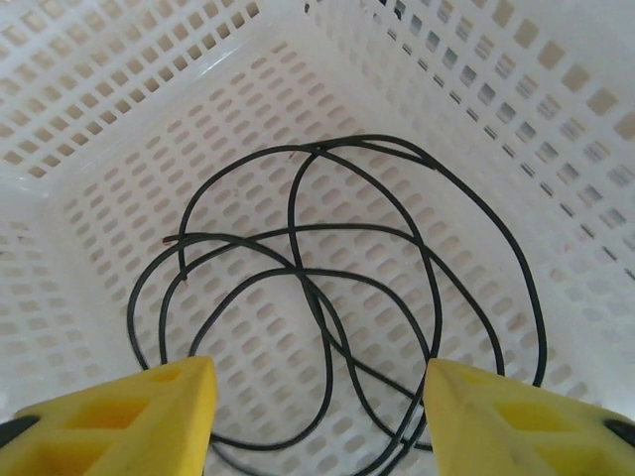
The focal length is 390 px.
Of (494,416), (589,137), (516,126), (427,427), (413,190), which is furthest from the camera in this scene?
(413,190)

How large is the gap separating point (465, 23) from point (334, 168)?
91 mm

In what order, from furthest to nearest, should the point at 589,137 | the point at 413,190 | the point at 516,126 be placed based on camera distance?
the point at 413,190 → the point at 516,126 → the point at 589,137

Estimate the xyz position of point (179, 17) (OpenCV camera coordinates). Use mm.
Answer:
(-73, -119, 208)

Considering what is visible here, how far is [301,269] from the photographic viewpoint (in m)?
0.198

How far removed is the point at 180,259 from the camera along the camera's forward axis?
0.211 metres

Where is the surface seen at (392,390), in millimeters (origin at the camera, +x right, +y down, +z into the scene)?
(36, 72, 184)

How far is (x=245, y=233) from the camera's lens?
210 millimetres

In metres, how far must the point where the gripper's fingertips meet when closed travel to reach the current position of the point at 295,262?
0.106

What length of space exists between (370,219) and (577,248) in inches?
3.61

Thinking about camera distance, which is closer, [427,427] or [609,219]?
[609,219]

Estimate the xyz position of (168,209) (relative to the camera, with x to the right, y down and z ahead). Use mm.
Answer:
(-84, -16, 221)

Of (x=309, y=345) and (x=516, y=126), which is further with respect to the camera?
(x=309, y=345)

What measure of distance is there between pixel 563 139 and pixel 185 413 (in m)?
0.146

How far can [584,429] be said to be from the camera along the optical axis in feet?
0.201

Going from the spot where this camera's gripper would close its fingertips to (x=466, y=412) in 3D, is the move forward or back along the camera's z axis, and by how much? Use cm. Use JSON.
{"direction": "back", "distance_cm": 2.4}

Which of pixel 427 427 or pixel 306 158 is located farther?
pixel 306 158

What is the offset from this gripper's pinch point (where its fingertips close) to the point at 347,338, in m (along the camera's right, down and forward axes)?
(0.014, 0.015, 0.095)

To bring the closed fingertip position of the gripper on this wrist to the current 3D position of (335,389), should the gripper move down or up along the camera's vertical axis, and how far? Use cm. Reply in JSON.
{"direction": "down", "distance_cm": 3.9}

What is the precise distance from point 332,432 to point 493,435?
13.9cm

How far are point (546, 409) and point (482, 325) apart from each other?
11.9 centimetres

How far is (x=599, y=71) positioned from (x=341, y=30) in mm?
138

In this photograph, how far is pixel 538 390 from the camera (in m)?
0.074

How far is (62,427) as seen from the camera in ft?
0.200

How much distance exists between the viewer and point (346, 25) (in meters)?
0.204

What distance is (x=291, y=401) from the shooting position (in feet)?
0.622

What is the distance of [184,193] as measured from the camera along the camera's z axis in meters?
0.221
